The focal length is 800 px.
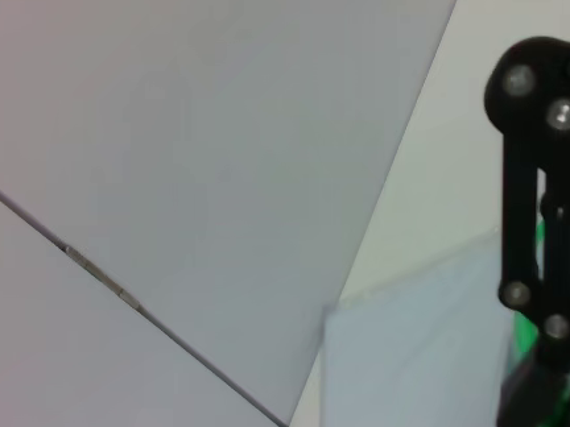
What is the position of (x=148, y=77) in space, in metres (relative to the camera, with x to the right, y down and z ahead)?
(-0.068, -0.068, 0.408)

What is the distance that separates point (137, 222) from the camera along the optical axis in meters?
0.39

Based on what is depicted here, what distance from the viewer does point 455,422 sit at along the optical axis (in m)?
0.37

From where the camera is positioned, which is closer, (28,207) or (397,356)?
(28,207)

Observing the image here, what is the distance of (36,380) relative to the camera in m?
0.34

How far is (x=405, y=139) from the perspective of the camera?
57.7 cm

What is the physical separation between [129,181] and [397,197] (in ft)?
0.68

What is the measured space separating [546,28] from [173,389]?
1.155ft

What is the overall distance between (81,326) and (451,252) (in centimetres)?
21.5

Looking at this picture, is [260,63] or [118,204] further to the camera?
[260,63]

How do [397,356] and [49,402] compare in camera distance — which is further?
[397,356]

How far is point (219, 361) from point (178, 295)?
0.04m

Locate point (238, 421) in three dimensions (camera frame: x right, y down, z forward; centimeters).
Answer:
(-2.5, 11.1, 42.6)

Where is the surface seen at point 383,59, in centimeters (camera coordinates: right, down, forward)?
(6.9, -10.7, 56.8)

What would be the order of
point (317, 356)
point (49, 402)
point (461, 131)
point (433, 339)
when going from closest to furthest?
1. point (49, 402)
2. point (433, 339)
3. point (317, 356)
4. point (461, 131)

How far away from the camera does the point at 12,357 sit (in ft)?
1.11

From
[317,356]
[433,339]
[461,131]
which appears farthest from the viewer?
[461,131]

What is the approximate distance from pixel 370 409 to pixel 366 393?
0.01 meters

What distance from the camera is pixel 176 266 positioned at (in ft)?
1.34

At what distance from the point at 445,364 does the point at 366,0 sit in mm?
272

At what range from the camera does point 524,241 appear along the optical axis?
5.91 inches

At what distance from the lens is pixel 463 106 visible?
21.91 inches

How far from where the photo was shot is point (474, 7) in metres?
0.65
